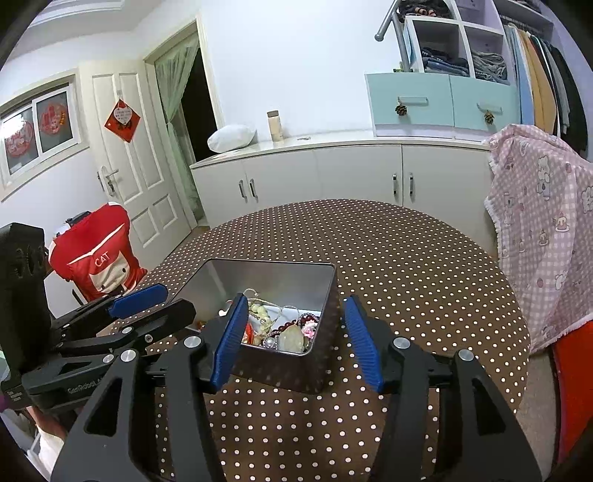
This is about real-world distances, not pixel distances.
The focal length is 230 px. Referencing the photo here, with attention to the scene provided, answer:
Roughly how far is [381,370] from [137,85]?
2468 millimetres

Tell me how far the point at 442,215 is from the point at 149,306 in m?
1.032

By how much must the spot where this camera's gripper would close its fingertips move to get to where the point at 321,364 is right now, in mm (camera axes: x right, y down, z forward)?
(18, 55, 24)

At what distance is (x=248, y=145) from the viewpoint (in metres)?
1.466

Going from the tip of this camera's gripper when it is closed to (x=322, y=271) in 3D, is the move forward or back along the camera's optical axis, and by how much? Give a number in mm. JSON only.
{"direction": "forward", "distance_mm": 72}

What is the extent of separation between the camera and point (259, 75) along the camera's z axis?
1.208 m

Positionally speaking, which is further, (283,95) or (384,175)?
(283,95)

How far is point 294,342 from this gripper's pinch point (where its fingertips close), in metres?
0.086

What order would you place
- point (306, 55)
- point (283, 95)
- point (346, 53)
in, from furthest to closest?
point (283, 95) > point (306, 55) > point (346, 53)

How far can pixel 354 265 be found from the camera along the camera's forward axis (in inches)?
11.53

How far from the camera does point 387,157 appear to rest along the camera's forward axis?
0.821 m

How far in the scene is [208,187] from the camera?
1.243m

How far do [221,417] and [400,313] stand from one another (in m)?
0.197

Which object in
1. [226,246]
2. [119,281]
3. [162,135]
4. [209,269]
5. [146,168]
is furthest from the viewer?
[162,135]

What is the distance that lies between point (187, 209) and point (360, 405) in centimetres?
247.5

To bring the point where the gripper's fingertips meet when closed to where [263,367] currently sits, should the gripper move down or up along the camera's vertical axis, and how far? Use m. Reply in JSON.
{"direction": "down", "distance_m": 0.053}

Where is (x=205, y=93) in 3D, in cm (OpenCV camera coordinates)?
(-86.3, -142.1, 173.9)

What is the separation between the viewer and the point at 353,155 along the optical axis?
0.873m

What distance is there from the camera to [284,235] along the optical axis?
39.6 centimetres

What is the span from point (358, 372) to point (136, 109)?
2326 mm

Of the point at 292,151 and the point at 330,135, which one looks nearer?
the point at 292,151

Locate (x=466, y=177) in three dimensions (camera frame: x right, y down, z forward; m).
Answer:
(0.692, -0.262, 0.716)

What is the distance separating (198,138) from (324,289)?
243.8 cm

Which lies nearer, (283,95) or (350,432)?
(350,432)

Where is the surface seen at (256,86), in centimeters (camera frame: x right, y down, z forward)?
(-26.5, -104.0, 126.1)

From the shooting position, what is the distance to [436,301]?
209mm

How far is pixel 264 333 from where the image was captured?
0.704 ft
